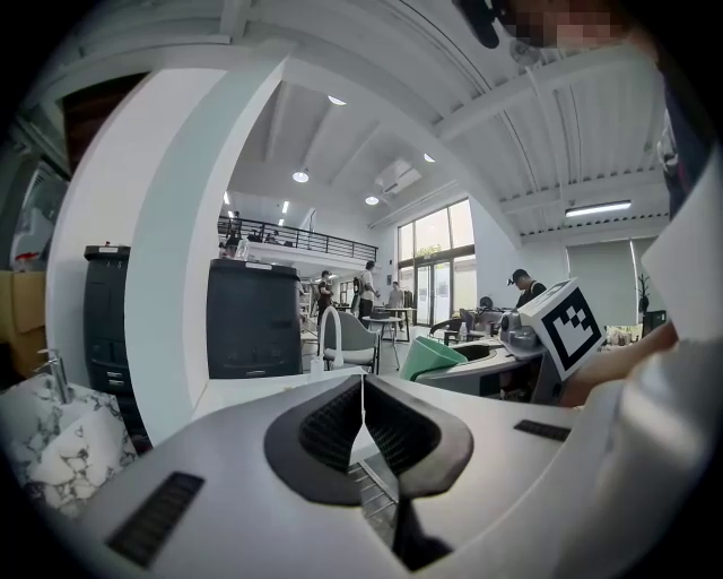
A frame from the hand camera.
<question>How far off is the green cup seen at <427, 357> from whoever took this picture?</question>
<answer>The green cup seen at <427, 357> sits about 0.16 meters away.</answer>
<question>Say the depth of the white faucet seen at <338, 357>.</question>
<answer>Roughly 0.52 meters.</answer>
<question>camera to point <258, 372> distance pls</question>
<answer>It's about 0.77 meters away.</answer>
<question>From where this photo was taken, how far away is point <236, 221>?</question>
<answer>Maybe 4.88 meters.</answer>
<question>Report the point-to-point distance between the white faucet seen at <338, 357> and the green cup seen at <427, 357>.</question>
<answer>Somewhere around 0.41 meters.</answer>
